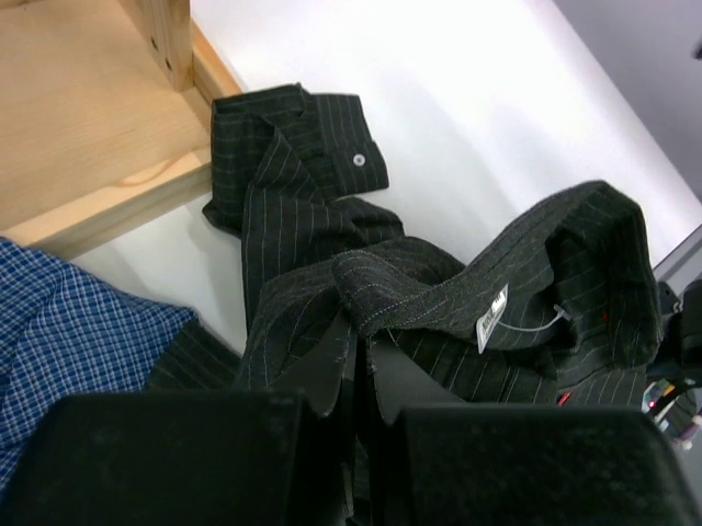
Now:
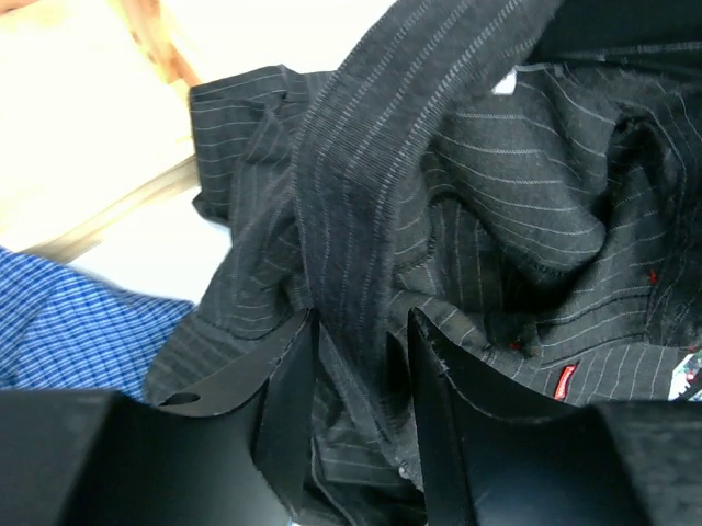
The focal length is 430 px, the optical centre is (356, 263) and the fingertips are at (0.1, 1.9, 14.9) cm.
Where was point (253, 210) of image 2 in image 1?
[264, 238]
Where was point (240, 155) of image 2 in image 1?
[253, 170]
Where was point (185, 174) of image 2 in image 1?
[195, 183]
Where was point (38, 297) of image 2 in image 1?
[41, 294]
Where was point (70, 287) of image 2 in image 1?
[75, 286]
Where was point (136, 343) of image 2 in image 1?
[137, 346]
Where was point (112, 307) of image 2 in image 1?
[116, 309]
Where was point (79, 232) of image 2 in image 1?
[83, 233]
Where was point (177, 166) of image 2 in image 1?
[188, 173]
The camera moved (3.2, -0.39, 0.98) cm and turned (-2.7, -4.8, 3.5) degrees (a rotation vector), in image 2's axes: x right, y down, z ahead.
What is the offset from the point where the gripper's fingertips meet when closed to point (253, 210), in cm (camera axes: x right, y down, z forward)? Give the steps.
Match in image 1: (264, 238)
Lens distortion: small
With the camera's turn undone = (264, 238) rotated by (2.7, 4.8, -3.5) degrees = (299, 223)
Parallax in x = 299 - 253 = 46 px
Pixels from centre = 299 - 356 = -57 px
Depth = (focal length * move right - pixels from centre * move ahead) / parallax = (430 * 3.2 - (-57) * 0.98) / 46 = (1376 - (-55.86)) / 46 = 1431.86 / 46 = 31.1 cm
Right of the camera = (x - centre x) * depth / focal length = (253 - 356) * 31.1 / 430 = -7.4 cm
Down from the camera = (y - centre y) * depth / focal length = (210 - 263) * 31.1 / 430 = -3.8 cm
From the fingertips = (right, down, depth) - fingertips = (-7.4, -3.8, 31.1) - (0.1, 1.9, 14.9) = (-7.5, -5.7, 16.2) cm
Would the fingertips close on that exact spot? no
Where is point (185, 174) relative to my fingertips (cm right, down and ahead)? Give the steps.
Match in image 1: (195, 183)
Lens distortion: small
With the camera's turn undone = (195, 183) rotated by (2.7, 4.8, -3.5) degrees = (229, 173)
Parallax in x = 229 - 185 = 44 px
Pixels from centre = 229 - 356 = -127 px
Depth = (focal length * move right - pixels from centre * move ahead) / parallax = (430 * 3.2 - (-127) * 0.98) / 44 = (1376 - (-124.46)) / 44 = 1500.46 / 44 = 34.1 cm
Right of the camera = (x - centre x) * depth / focal length = (185 - 356) * 34.1 / 430 = -13.6 cm
Down from the camera = (y - centre y) * depth / focal length = (174 - 263) * 34.1 / 430 = -7.1 cm
From the fingertips = (right, down, depth) - fingertips = (-13.6, -7.1, 34.1) - (0.1, 1.9, 14.9) = (-13.7, -9.0, 19.2) cm
Would the fingertips close on that exact spot? no
